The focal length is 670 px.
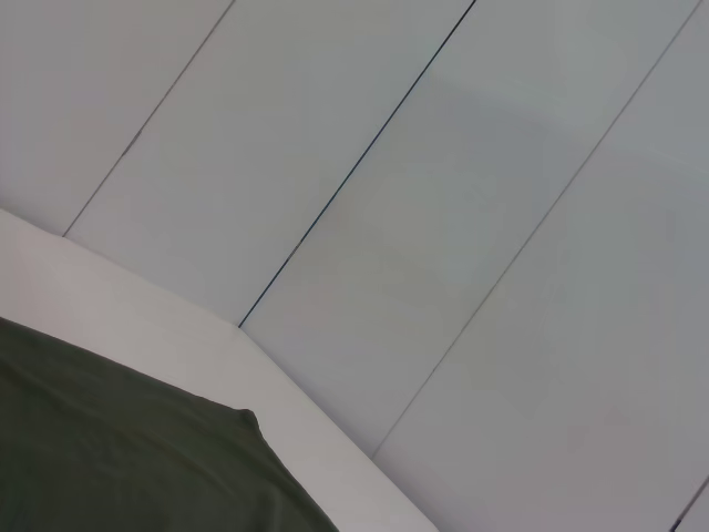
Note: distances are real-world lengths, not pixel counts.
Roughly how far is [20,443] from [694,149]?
0.967 meters

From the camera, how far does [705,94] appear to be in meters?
1.032

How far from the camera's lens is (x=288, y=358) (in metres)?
1.257

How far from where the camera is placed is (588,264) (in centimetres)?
102.5

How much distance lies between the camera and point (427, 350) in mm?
1114

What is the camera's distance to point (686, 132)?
3.363 feet

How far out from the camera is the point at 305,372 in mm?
1226

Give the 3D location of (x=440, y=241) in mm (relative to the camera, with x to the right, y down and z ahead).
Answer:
(163, -52, 1183)

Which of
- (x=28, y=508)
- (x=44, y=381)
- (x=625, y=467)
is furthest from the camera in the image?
(x=625, y=467)

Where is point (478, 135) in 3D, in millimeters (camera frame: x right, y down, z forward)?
(236, -244, 1224)

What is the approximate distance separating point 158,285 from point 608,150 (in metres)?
0.780

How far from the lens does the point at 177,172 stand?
1.117 meters

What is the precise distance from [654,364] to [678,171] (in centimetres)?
29.7

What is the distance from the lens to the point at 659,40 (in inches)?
43.59

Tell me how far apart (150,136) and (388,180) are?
0.453 meters

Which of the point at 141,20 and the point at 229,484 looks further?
the point at 141,20

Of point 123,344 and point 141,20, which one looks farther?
point 141,20

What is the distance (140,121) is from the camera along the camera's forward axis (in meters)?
1.040

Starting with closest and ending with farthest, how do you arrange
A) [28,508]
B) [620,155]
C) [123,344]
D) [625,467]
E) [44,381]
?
[28,508], [44,381], [123,344], [625,467], [620,155]

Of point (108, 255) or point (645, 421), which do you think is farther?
point (108, 255)

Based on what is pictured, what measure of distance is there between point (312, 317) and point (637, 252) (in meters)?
0.571

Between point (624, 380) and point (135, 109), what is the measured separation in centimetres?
80.9

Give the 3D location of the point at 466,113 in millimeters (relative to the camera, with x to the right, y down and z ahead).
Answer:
(221, -291, 1253)
